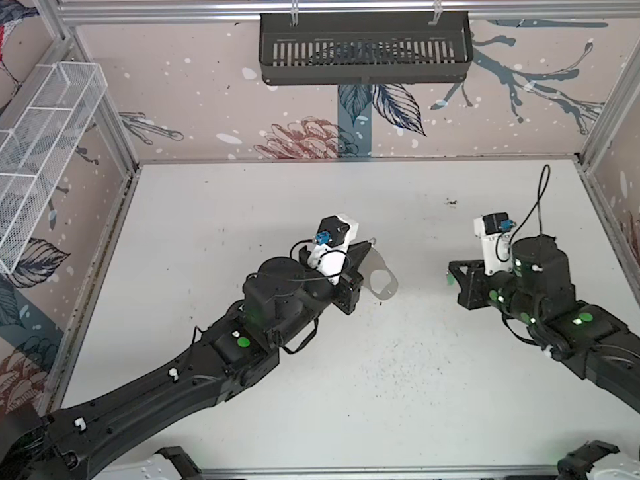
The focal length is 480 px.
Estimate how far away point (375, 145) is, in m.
1.27
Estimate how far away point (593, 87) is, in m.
1.12
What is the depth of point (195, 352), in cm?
55.4
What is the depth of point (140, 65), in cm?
109.4
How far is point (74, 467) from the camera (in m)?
0.42
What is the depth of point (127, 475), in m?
0.57
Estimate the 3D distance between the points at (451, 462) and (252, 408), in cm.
35.1
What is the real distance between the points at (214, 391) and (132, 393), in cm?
8.9
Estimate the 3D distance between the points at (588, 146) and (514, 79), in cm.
30.2
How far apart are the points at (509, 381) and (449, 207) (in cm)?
41.9
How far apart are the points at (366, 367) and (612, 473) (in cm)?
41.3
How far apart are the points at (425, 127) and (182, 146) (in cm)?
63.6
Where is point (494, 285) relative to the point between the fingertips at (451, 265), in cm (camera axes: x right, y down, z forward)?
3.7, 1.4, -11.6
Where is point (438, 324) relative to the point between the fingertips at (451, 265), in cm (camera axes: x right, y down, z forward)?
0.6, 13.4, 12.7
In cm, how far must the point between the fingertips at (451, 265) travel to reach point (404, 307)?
19.3
